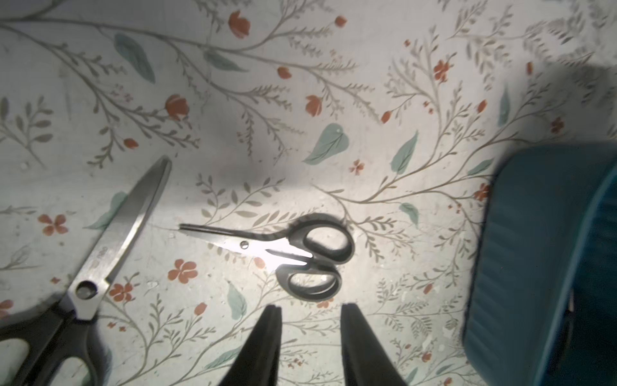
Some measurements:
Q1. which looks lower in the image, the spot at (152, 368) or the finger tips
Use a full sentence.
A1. The spot at (152, 368) is lower in the image.

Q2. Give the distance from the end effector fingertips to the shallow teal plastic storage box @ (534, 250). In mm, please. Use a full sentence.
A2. Distance from the claw tips to the shallow teal plastic storage box @ (534, 250) is estimated at 170 millimetres.

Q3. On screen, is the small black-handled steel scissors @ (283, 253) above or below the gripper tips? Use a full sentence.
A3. In the shot, the small black-handled steel scissors @ (283, 253) is above the gripper tips.

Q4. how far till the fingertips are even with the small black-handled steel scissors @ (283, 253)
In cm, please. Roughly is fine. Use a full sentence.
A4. In the gripper's forward direction, the gap from the tips to the small black-handled steel scissors @ (283, 253) measures 5 centimetres.

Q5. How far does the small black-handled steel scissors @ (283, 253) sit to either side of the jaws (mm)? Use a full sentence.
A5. Seen from the wrist camera, the small black-handled steel scissors @ (283, 253) is offset from the fingertips by 17 millimetres to the left.

